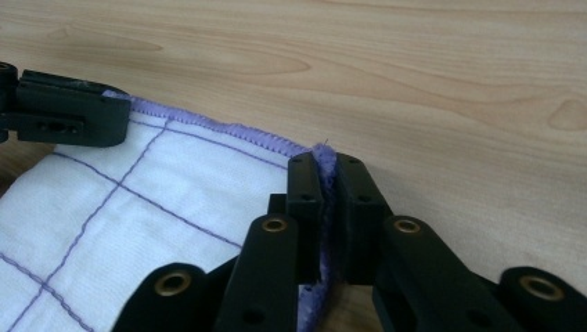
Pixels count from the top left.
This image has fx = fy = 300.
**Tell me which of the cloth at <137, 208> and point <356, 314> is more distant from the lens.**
cloth at <137, 208>

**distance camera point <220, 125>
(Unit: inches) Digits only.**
5.5

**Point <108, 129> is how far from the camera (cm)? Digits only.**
13.6

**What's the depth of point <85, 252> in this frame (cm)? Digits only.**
11.6

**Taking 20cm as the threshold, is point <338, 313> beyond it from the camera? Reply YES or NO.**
NO

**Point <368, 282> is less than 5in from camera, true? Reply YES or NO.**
YES

